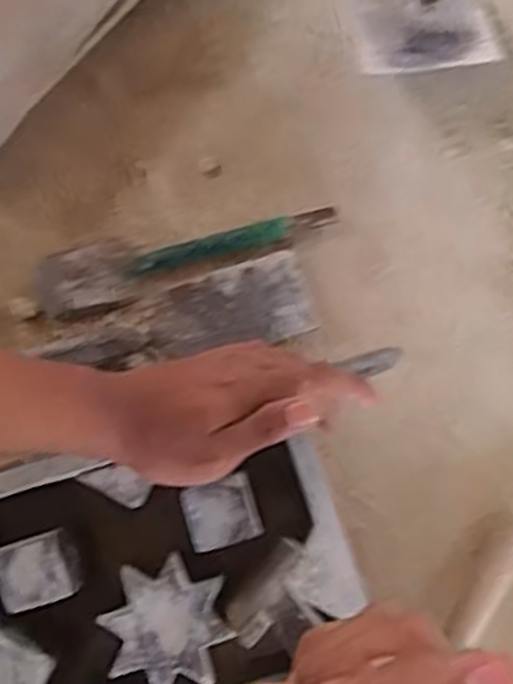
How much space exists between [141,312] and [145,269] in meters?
0.035

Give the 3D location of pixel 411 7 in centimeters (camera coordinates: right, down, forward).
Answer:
(13.2, -28.8, 67.3)

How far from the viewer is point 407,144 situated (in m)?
0.663

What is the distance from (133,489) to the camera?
0.471 metres

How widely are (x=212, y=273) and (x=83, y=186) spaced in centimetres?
13.5

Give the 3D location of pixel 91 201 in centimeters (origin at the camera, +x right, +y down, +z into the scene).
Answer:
(-14.0, -11.9, 65.2)

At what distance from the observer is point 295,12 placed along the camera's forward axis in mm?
689

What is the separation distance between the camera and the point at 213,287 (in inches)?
24.82

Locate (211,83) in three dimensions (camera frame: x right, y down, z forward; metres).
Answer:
(-0.040, -0.225, 0.674)

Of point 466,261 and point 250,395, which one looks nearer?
point 250,395

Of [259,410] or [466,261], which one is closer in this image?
[259,410]

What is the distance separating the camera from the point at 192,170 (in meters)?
0.660

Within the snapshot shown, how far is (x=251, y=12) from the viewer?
0.688 metres

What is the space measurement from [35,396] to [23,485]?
0.108 m

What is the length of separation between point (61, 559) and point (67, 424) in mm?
102

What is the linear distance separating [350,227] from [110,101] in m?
0.232

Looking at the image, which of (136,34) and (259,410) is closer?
(259,410)

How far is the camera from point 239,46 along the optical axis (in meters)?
0.681

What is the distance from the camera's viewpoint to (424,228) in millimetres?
654

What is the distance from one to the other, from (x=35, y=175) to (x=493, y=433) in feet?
1.402

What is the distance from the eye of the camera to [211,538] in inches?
18.44
